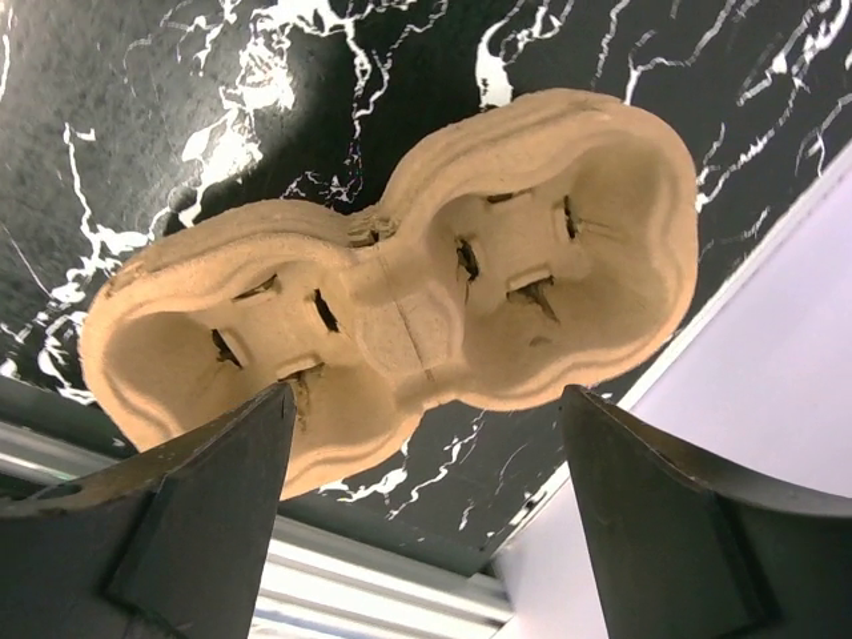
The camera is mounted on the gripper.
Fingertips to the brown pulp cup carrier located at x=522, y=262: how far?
around 96 millimeters

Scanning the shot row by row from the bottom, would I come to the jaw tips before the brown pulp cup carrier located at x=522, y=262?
yes

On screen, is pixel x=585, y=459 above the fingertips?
no

